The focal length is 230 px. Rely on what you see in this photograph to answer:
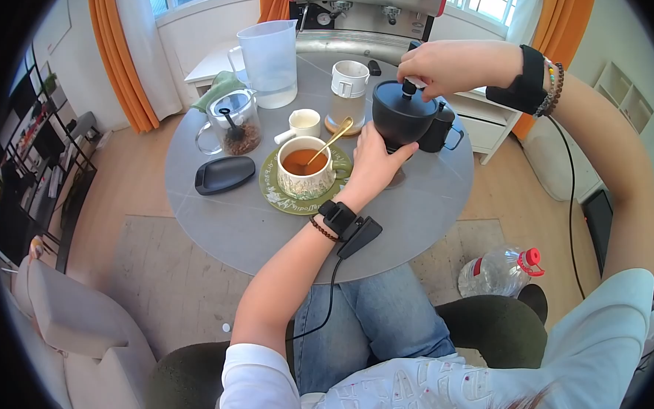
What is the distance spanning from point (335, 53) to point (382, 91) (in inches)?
23.09

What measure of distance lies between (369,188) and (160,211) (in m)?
1.286

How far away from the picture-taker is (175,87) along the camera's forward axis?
1.131 m

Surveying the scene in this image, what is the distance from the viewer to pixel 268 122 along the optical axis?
506 mm

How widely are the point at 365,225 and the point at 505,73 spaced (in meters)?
0.252

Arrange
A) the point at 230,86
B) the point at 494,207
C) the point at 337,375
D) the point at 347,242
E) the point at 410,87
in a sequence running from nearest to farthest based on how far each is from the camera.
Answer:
1. the point at 410,87
2. the point at 347,242
3. the point at 337,375
4. the point at 230,86
5. the point at 494,207

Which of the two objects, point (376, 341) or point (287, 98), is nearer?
point (376, 341)

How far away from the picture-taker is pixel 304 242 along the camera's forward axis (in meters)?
0.286

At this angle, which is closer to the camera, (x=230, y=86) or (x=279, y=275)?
(x=279, y=275)

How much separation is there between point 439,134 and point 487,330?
43.4cm

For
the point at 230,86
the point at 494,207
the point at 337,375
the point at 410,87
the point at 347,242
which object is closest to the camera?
the point at 410,87

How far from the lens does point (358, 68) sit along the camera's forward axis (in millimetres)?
372

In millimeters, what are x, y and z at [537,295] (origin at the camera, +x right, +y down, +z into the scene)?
(888, 394, 586)

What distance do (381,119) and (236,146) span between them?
303 millimetres

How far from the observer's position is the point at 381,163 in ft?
0.957

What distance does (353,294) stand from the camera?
15.80 inches

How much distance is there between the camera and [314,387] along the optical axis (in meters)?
0.348

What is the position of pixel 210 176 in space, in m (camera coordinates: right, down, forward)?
(-0.217, -0.052, 0.381)

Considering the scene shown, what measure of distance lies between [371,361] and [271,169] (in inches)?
16.83

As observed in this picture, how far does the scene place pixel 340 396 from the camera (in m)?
0.206

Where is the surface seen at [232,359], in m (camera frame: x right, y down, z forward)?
(-0.110, 0.175, 0.197)

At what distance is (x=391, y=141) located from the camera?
1.017 ft

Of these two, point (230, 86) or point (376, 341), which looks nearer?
point (376, 341)
